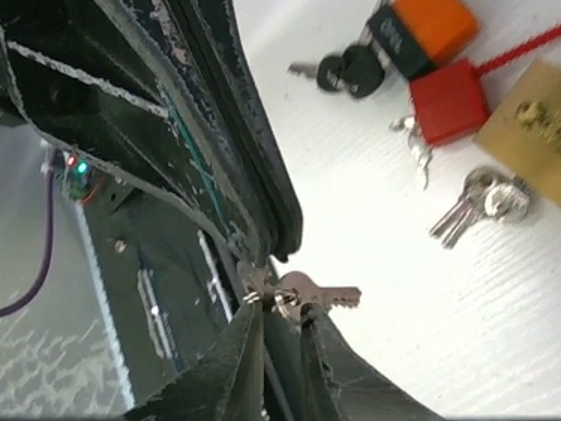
**Guess how far the spot at pixel (203, 249) is from the lens.**
400 mm

**Is the spot at pixel (282, 95) further back in the scene than the spot at pixel (150, 41)? Yes or no?**
Yes

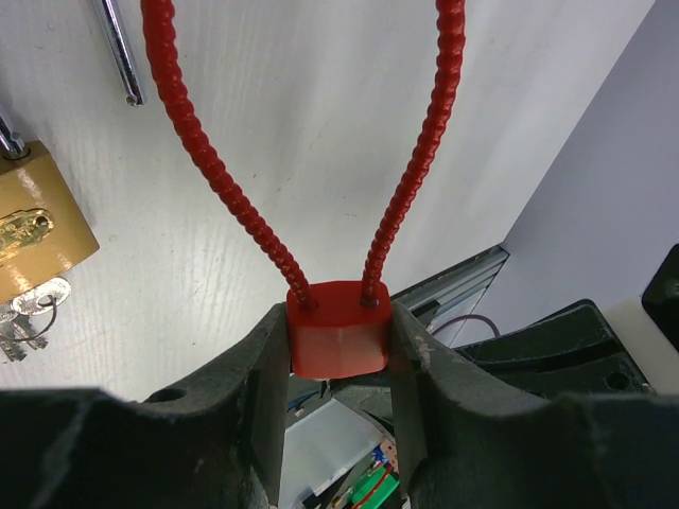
**Guess how far the spot at pixel (312, 143) is from the lens.**
219 mm

**Is the spot at pixel (109, 224) further back in the scene than the spot at pixel (642, 461)? Yes or no?**
Yes

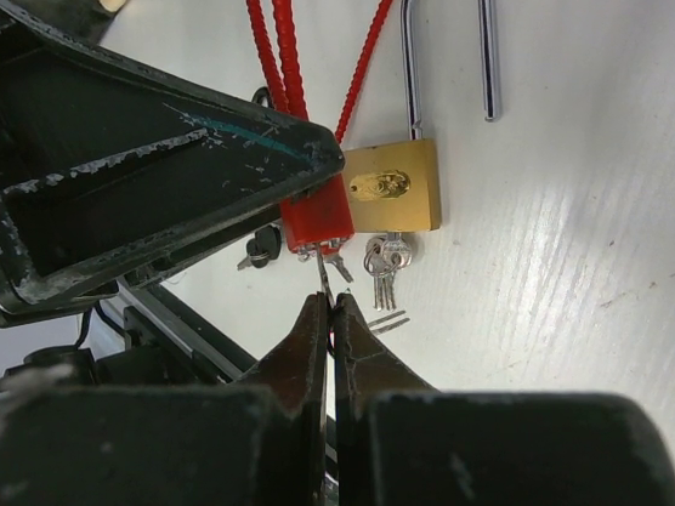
**Guess how far the spot at pixel (502, 280) is from the lens.**
221 mm

**Is the spot at pixel (540, 401) further back in the scene than the spot at pixel (157, 277)? Yes or no?**
No

